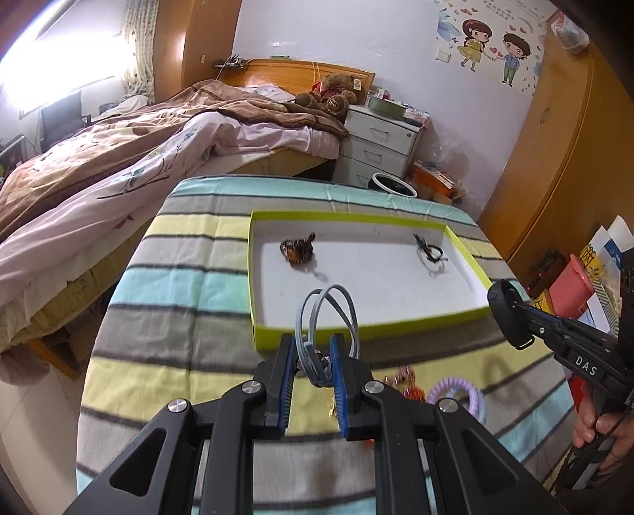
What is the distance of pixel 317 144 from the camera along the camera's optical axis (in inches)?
40.85

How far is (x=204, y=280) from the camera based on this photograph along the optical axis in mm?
216

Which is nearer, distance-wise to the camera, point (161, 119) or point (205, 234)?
point (205, 234)

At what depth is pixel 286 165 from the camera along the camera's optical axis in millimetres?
970

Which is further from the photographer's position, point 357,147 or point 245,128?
point 357,147

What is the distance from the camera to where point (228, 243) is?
260 millimetres

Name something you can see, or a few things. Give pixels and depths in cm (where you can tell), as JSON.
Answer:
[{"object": "lilac coiled ring", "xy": [460, 396]}, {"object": "teddy bear", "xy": [331, 95], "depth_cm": 113.6}, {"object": "striped cloth", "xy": [167, 301], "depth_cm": 18.8}, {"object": "dark cord bracelet", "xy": [430, 252]}]

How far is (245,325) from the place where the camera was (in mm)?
194

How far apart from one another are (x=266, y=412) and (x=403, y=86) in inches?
72.31

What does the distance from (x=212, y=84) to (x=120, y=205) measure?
1.825 meters

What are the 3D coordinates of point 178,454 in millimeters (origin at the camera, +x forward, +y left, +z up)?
(43, 35, -46)

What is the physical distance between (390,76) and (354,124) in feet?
2.068

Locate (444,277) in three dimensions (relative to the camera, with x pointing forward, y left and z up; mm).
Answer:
(288, -171, -1)

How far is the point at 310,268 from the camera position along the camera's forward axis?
0.831 ft

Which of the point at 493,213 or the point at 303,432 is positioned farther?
the point at 493,213

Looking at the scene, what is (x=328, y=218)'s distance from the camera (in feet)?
0.935

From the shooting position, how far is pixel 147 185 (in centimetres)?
44.2

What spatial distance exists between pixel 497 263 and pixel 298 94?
1361mm
